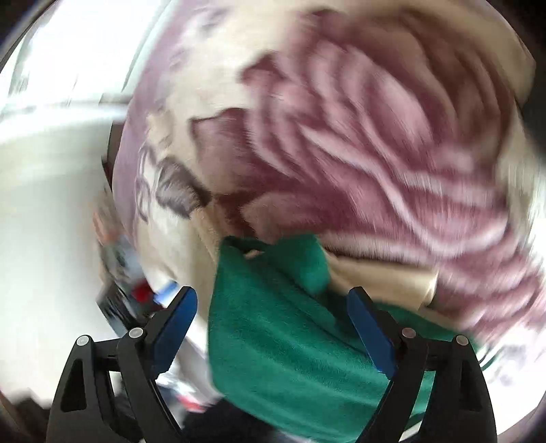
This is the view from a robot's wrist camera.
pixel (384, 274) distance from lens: 0.196 m.
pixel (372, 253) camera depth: 0.209 m.
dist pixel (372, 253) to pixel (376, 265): 0.015 m.
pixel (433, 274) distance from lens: 0.171 m.
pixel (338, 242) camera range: 0.229 m.
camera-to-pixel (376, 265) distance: 0.203 m.
